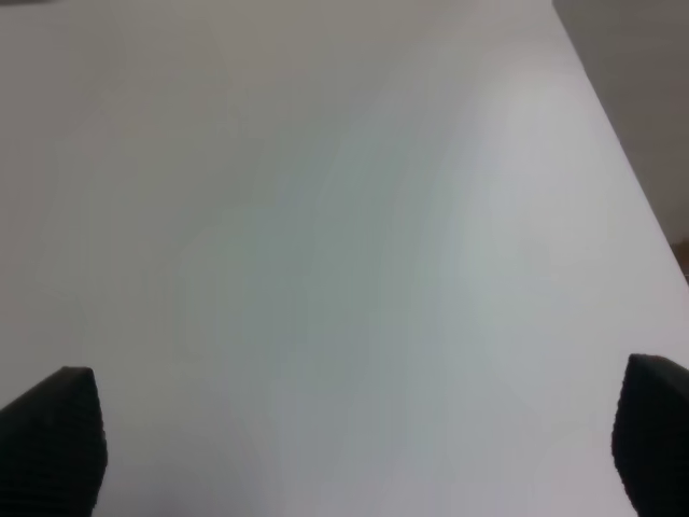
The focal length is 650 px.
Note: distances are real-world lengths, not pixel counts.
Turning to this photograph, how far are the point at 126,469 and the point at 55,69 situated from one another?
0.293 metres

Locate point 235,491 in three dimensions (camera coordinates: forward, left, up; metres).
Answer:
(0.289, 0.047, -0.101)

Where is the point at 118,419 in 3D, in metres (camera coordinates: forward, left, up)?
(0.308, 0.105, -0.074)

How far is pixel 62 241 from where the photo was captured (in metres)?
0.364

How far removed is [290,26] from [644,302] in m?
0.310

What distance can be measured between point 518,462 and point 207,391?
5.88 inches

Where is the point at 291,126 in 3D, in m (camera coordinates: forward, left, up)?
(0.421, 0.033, 0.088)

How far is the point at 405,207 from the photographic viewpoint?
384 millimetres

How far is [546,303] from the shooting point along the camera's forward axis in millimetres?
347

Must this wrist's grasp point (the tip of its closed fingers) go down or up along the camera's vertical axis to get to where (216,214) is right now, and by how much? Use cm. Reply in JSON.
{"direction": "up", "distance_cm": 5.8}

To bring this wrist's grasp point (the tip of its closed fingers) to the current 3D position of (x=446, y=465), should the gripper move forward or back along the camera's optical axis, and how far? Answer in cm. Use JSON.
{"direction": "forward", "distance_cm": 17.6}

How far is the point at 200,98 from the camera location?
435mm

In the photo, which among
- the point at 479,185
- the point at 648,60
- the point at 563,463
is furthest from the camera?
the point at 648,60

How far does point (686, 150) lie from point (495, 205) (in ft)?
2.083

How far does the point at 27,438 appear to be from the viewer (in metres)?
0.092

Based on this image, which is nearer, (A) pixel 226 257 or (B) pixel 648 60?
(A) pixel 226 257

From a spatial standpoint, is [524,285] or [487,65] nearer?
[524,285]

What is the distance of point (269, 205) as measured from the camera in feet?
1.256

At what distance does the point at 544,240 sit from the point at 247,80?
0.226 m

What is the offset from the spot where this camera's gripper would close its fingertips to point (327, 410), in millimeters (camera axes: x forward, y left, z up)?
(190, 12, -40)

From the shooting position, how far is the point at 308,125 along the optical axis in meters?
0.423

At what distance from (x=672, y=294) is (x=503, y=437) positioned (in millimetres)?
129

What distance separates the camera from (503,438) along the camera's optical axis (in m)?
0.303

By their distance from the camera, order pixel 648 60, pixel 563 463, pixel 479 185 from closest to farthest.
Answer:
pixel 563 463
pixel 479 185
pixel 648 60

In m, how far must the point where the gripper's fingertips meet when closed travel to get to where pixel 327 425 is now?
0.192

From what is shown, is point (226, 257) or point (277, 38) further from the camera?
point (277, 38)

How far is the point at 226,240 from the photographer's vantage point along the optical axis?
0.367m
